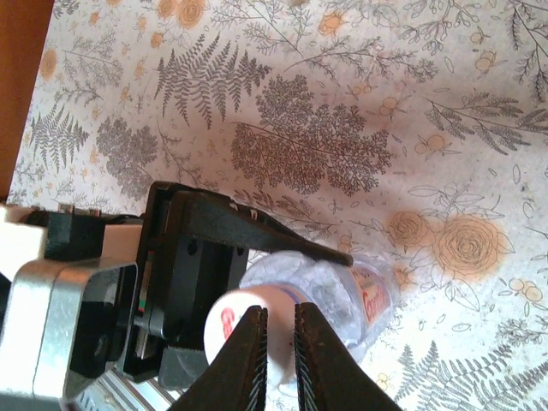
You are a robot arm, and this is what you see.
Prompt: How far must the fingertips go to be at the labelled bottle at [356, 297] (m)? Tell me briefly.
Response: Close to 0.042 metres.

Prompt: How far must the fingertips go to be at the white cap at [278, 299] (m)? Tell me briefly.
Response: Close to 0.008 metres.

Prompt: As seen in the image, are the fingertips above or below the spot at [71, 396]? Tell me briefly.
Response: In the image, the fingertips are above the spot at [71, 396].

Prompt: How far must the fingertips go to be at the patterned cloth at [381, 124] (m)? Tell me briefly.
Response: Close to 0.212 metres.

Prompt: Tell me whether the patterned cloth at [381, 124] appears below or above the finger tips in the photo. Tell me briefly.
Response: In the photo, the patterned cloth at [381, 124] is above the finger tips.

